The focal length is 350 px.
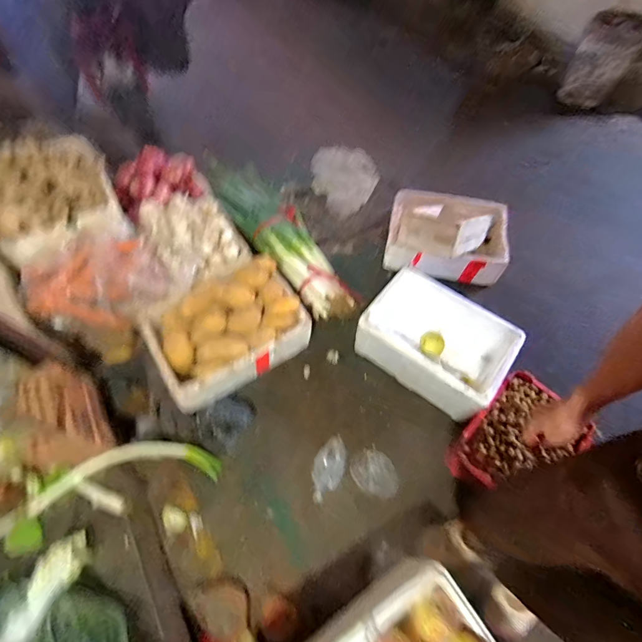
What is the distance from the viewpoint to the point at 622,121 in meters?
2.025

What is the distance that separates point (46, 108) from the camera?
5.756 ft

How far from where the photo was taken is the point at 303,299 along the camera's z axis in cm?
131.9

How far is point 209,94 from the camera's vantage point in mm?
1945

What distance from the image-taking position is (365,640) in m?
0.602

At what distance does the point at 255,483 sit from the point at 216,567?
0.225 metres

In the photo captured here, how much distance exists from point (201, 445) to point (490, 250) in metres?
1.362

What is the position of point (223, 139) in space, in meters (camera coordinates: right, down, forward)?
(-0.601, -1.116, 2.146)

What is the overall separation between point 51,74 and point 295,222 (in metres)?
1.415

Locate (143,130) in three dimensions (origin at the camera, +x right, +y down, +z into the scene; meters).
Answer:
(-0.994, -1.064, 1.945)

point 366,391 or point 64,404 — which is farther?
point 366,391

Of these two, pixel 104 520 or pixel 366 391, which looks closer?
pixel 104 520

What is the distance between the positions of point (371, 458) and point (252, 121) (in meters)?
2.019

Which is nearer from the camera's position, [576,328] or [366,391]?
[366,391]

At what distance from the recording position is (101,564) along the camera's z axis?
2.666ft

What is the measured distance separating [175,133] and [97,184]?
3.878 ft

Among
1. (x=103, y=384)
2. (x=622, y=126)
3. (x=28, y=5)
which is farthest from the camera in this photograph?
(x=622, y=126)

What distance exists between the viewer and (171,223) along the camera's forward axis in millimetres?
1183

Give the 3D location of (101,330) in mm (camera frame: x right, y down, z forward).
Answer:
(-636, 28, 1010)

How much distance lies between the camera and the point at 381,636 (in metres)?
0.609

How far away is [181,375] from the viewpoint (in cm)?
97.6

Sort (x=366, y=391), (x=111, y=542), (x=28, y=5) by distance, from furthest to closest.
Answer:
(x=28, y=5)
(x=366, y=391)
(x=111, y=542)

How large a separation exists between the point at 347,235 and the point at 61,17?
5.082 ft
